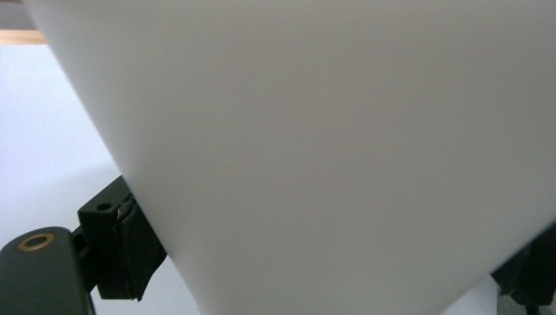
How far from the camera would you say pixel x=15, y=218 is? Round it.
around 17 cm

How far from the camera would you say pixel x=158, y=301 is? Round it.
around 16 cm

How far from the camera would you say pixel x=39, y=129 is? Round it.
around 22 cm

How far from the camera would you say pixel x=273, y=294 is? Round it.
around 6 cm

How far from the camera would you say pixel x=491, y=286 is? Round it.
around 24 cm

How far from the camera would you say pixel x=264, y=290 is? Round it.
around 6 cm

